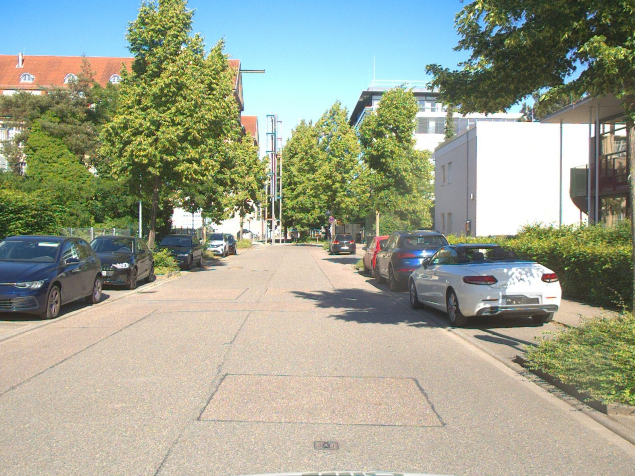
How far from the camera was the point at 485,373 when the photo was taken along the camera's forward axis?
24.6ft

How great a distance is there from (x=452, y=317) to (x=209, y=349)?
4.69 meters

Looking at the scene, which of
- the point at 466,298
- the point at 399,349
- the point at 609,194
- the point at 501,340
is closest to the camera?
the point at 399,349

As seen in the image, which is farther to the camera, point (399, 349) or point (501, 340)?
point (501, 340)

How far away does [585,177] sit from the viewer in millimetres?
30062

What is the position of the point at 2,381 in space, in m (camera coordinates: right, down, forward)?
(-3.38, 1.47, 6.89)

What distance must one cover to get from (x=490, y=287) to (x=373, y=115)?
67.6 ft

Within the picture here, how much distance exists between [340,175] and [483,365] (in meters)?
56.1

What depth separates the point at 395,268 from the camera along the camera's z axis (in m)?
17.7

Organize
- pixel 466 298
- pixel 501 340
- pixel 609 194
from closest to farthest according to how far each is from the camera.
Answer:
pixel 501 340 < pixel 466 298 < pixel 609 194

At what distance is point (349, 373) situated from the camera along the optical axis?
23.8 ft

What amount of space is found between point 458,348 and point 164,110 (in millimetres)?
15506

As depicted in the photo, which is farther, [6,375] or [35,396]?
[6,375]

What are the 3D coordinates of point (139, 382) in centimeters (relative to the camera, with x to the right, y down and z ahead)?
(-190, 148, 686)

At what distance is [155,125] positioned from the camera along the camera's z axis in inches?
864

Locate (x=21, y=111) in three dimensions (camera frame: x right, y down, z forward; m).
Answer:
(-16.60, -6.75, 35.89)

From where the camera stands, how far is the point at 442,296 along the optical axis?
12.0 metres

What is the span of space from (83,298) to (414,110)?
62.8 feet

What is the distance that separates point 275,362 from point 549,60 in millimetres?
4706

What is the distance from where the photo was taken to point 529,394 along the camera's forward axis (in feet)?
21.3

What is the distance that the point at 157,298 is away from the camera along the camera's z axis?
641 inches

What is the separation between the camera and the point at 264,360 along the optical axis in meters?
7.97

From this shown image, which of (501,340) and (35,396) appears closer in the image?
(35,396)
